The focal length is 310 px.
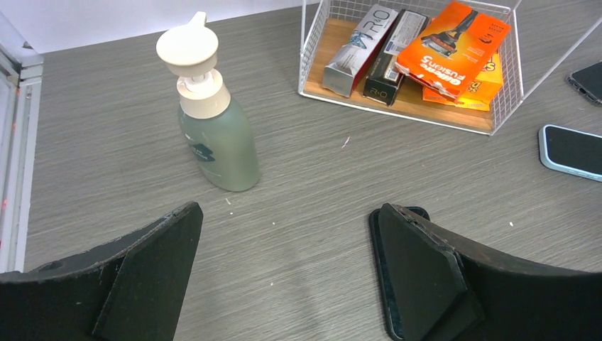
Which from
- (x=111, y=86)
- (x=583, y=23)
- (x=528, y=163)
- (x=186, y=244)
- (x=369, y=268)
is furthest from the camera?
(x=583, y=23)

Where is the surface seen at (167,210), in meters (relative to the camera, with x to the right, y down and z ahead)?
(-0.171, 0.050, 0.391)

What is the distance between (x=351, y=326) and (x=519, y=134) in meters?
0.38

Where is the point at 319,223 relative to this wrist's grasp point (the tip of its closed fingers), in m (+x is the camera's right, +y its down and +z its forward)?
(0.027, 0.048, 0.239)

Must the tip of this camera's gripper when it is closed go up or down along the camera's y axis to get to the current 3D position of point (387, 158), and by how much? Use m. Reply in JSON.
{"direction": "up", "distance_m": 0.036}

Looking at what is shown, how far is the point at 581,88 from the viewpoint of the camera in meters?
0.51

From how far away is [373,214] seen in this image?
0.39m

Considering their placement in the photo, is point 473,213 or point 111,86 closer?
point 473,213

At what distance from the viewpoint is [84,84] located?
0.49 metres

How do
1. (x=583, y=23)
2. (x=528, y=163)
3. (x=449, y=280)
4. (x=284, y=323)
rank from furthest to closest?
(x=583, y=23), (x=528, y=163), (x=284, y=323), (x=449, y=280)

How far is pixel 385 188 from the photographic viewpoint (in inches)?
16.32

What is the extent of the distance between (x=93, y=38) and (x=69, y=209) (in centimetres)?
34.2

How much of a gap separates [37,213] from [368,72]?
0.48 meters

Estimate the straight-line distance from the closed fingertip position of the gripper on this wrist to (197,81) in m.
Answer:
0.17

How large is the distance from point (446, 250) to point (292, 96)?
1.407ft

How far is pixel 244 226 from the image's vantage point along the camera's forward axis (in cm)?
38.4

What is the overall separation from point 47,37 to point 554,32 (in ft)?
3.05

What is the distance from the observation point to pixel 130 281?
0.08 metres

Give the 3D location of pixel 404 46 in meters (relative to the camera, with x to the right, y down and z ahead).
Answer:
(0.159, -0.192, 0.470)

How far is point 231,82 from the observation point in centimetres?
50.0

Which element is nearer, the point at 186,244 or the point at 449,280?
the point at 449,280

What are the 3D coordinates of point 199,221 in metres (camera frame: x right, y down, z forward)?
(-0.049, 0.024, 0.147)

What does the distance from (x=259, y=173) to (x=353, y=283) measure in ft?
0.59

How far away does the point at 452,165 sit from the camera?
1.423 feet

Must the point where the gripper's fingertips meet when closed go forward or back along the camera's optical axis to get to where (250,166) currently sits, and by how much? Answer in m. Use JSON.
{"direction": "forward", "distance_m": 0.220}

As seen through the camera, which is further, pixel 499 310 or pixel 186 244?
pixel 186 244

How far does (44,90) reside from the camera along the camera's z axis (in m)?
0.48
